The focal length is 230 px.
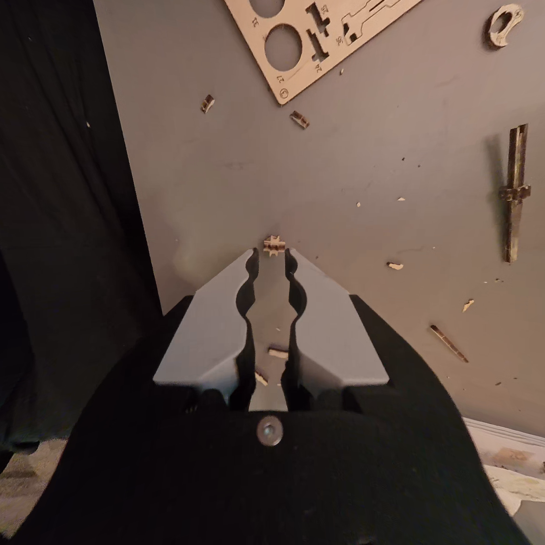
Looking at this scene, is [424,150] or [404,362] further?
[424,150]

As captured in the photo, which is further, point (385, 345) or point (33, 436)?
point (33, 436)

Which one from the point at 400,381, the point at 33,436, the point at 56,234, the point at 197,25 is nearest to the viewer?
the point at 400,381

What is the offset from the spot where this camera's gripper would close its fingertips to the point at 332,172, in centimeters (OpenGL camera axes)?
(4.0, 5.3, -0.2)

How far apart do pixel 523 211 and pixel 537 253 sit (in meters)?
0.037

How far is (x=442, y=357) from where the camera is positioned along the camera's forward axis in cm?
20.3

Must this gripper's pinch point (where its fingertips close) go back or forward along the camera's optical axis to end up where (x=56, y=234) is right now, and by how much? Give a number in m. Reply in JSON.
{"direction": "forward", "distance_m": 0.025}

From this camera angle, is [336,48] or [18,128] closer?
[336,48]

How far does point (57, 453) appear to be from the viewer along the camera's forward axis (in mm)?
1229

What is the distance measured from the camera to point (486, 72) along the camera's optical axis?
136 mm

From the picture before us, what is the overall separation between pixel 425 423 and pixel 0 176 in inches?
10.73

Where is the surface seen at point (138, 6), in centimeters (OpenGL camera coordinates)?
(-7.4, 14.6, -12.6)

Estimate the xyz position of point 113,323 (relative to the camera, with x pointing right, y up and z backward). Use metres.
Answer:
(-0.136, -0.044, -0.196)

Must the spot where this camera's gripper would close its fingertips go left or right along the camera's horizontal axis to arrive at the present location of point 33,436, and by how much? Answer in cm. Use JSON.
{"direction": "left", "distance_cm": 24.1}

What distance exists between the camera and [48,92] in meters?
0.155

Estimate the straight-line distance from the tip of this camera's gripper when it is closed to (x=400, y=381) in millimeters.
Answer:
106

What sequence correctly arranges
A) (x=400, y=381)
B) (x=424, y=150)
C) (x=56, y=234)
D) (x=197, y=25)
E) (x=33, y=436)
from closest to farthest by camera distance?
(x=400, y=381) < (x=197, y=25) < (x=424, y=150) < (x=56, y=234) < (x=33, y=436)

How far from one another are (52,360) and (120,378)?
0.212 meters

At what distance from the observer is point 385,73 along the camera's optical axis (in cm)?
13.6

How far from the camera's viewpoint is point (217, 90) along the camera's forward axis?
139 millimetres

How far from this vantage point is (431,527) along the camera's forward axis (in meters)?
0.038

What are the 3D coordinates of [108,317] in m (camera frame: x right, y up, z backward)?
(-0.139, -0.038, -0.195)

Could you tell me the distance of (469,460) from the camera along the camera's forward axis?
0.159 ft

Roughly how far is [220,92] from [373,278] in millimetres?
163

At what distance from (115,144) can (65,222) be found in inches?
2.83

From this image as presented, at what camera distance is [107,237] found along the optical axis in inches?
7.28

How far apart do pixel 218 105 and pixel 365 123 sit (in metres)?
0.093
